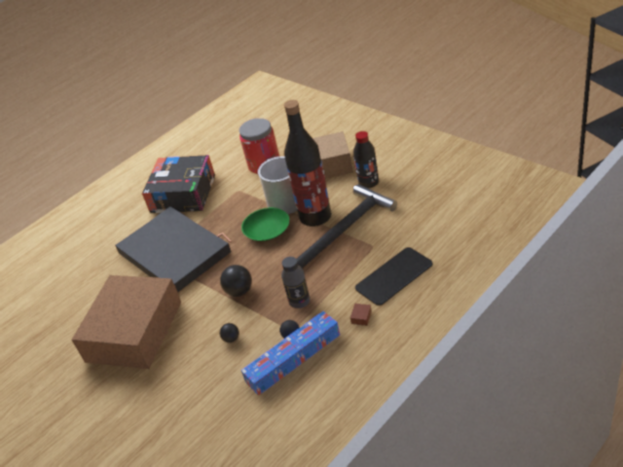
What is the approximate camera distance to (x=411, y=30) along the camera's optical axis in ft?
13.613

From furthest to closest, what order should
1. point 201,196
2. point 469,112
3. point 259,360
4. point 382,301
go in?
point 469,112 > point 201,196 > point 382,301 > point 259,360

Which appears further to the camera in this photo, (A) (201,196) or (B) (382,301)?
(A) (201,196)

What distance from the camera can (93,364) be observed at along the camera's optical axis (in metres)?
1.479

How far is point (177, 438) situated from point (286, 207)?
0.605 m

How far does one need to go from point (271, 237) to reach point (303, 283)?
0.207 metres

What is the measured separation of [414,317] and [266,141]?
1.999 feet

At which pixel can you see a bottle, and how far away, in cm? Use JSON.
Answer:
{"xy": [306, 170], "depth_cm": 157.2}

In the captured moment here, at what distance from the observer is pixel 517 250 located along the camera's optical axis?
151.6cm

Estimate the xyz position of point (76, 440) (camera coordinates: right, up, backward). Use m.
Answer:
(-0.426, -0.374, -1.349)

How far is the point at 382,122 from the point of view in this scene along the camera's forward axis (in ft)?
6.360

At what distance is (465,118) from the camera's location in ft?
11.288

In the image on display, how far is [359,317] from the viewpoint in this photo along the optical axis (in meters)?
1.428

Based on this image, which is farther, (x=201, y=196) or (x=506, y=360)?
(x=201, y=196)

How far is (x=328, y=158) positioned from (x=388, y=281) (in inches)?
15.62

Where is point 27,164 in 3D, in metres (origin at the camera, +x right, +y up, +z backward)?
(-1.439, 0.348, -3.778)

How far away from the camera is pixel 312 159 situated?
1562mm

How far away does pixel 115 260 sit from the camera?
1705 mm

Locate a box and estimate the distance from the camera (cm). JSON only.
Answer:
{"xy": [290, 352], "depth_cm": 136.8}
